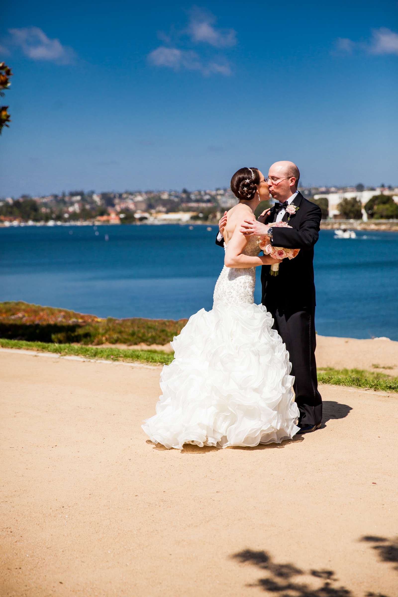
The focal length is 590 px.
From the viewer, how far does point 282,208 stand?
20.2 ft

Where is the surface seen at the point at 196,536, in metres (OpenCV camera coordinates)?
(-0.02, 1.63, 4.05)

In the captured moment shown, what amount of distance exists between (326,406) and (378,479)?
2.37 meters

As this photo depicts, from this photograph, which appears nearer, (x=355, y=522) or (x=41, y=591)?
(x=41, y=591)

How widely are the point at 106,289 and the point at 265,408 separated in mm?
42018

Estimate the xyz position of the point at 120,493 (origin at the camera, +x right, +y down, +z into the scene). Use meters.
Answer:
(-0.63, 1.58, 4.79)

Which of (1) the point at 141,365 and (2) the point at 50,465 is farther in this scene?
(1) the point at 141,365

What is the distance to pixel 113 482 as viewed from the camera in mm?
5016

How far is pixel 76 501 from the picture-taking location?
471cm

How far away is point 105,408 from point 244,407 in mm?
2487

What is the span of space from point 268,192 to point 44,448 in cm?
345

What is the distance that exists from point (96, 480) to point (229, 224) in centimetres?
272

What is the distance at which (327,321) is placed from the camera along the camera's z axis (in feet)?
100

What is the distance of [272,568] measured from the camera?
362 cm

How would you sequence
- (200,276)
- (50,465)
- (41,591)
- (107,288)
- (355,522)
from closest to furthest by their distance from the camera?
(41,591) → (355,522) → (50,465) → (107,288) → (200,276)

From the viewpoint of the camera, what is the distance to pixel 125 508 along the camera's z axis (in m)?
4.53

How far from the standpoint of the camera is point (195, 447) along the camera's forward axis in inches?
228

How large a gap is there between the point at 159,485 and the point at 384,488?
5.95 ft

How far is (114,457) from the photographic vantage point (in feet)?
18.4

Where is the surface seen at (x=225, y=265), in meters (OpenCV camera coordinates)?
(0.26, -0.33, 5.81)

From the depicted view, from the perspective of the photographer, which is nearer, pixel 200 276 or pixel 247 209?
pixel 247 209

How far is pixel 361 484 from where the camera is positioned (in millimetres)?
4762

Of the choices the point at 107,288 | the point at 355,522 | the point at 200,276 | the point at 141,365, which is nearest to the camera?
the point at 355,522
